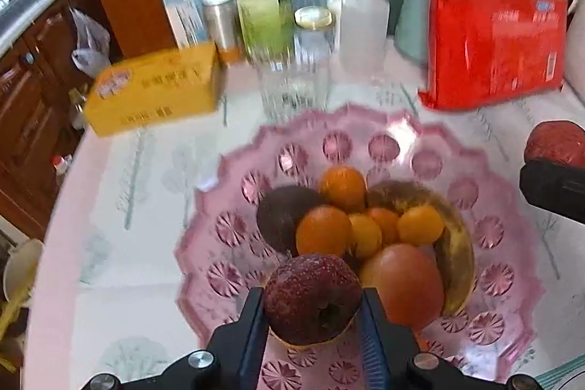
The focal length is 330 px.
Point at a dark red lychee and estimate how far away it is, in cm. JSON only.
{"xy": [312, 299], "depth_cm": 10.1}
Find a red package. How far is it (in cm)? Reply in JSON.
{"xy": [493, 53], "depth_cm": 32.0}
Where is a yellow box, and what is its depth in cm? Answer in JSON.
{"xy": [155, 88], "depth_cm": 35.6}
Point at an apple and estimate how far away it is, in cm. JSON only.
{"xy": [404, 280], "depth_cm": 21.5}
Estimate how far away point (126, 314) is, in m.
0.270
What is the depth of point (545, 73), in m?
0.368
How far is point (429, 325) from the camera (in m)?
0.245
